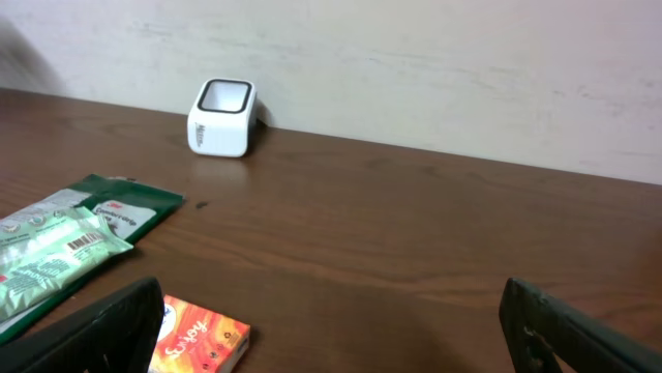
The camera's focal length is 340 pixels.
Distance from the fingertips to the red packet at (203, 338): 0.165 metres.
Relative to the end effector, the small white scanner at (221, 115) falls on the left.
Measured left/right from the fingertips, the barcode at (93, 237) sits 0.209 metres left.
